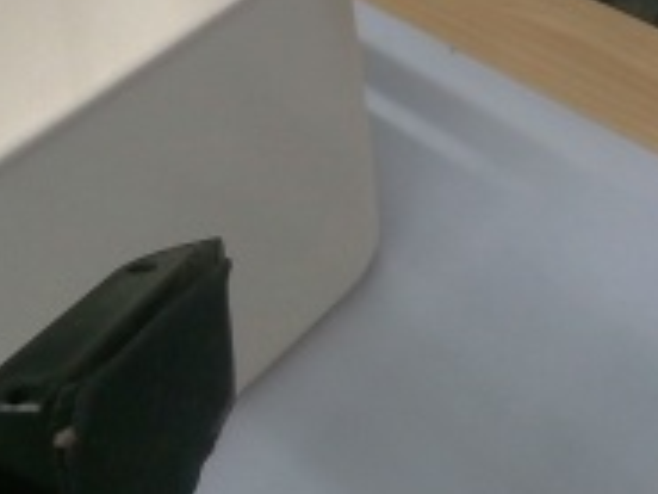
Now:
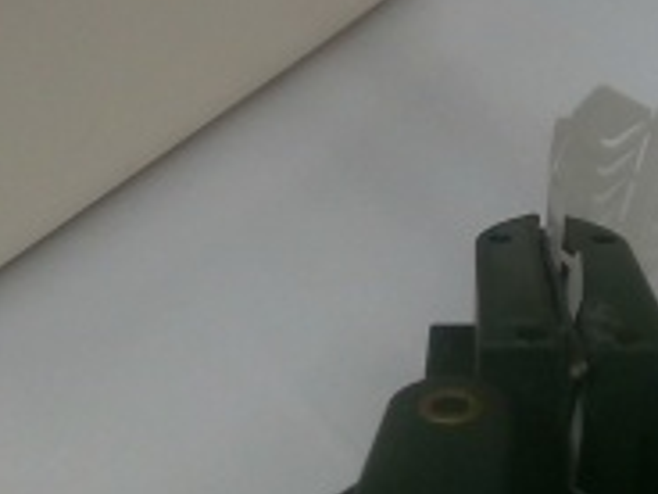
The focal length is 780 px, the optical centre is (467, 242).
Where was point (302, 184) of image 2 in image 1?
[281, 476]
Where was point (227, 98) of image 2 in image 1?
hidden
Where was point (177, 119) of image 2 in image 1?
hidden
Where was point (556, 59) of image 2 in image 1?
[494, 335]
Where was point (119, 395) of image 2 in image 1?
out of view
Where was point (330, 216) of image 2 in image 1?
out of view
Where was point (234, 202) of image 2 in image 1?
out of view
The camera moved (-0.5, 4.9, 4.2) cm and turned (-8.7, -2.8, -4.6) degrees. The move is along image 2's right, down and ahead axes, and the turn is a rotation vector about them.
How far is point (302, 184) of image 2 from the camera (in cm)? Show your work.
Match in image 1: (281, 476)
Lens distortion: small
With the camera's turn undone = (281, 476) rotated by (8.7, 2.8, 4.6) degrees = (313, 337)
Shift in y = 337 − 184 = 153 px
Pixels from centre = 337 − 242 = 95 px
Depth = (focal length × move down − pixels from centre × move ahead) ÷ shift = (780 × 4.9 − 95 × 4.2) ÷ 153 = (3822 − 399) ÷ 153 = 3423 ÷ 153 = 22.4 cm
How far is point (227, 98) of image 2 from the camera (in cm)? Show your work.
Match in image 1: hidden, so can't triangulate
Estimated depth ≈ 22.0 cm
